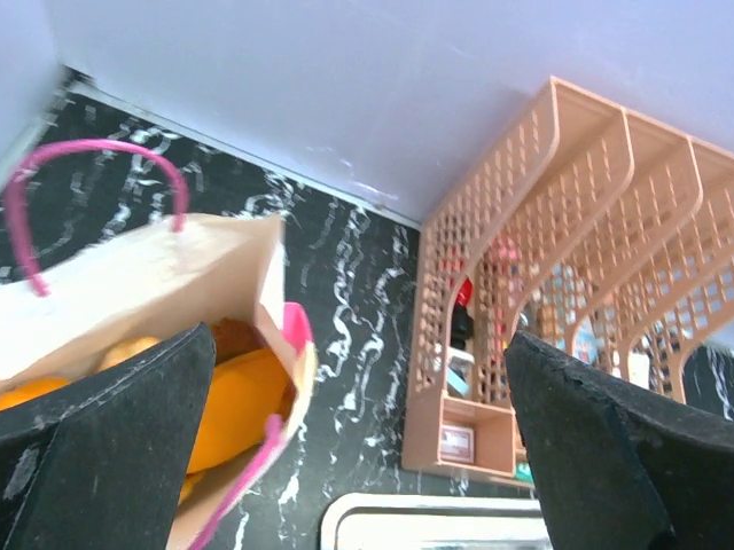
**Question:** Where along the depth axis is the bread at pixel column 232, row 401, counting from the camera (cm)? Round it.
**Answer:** 38 cm

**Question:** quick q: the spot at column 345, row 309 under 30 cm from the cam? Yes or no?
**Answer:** no

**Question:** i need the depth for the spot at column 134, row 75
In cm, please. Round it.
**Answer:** 58 cm

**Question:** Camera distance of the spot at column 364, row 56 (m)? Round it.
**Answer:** 0.51 m

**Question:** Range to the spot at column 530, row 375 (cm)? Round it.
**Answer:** 13 cm

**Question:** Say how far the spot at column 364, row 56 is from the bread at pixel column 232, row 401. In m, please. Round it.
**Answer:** 0.36 m

